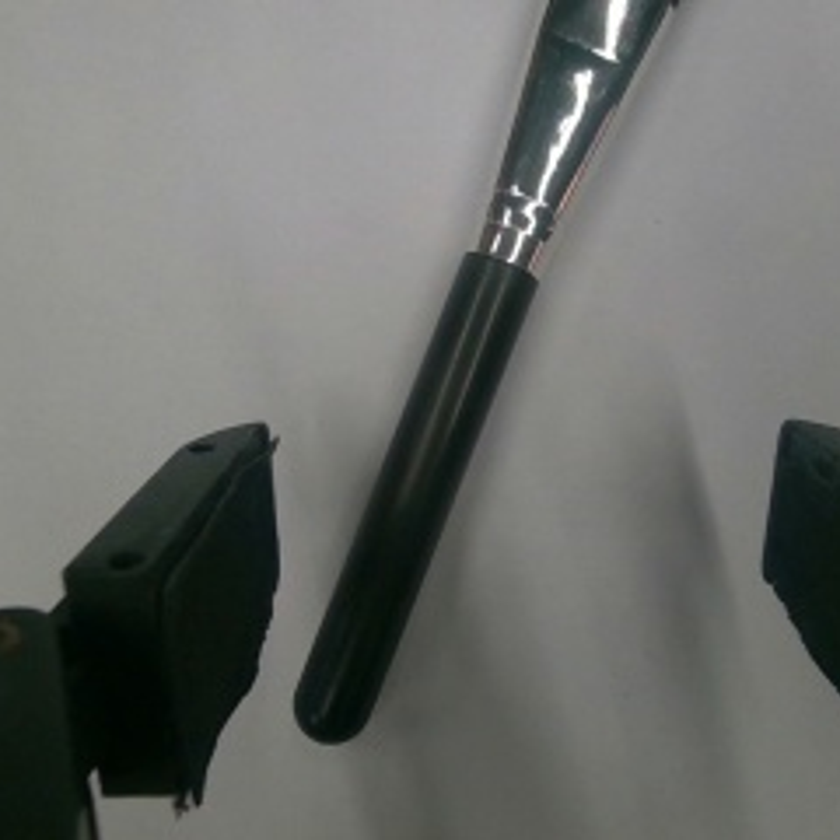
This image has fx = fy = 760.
Query: With a dark bar growing down from the image's top, would the silver ferrule at pixel (586, 54) stay uncovered longer than the handle at pixel (484, 313)?
Result: No.
Query: Which is nearer to bumping into the top border of the picture: the handle at pixel (484, 313) or the silver ferrule at pixel (586, 54)?
Result: The silver ferrule.
Query: With columns numbered from the left edge, is the column shift that would bring the silver ferrule at pixel (586, 54) to the centre positive or negative?
Result: Negative.
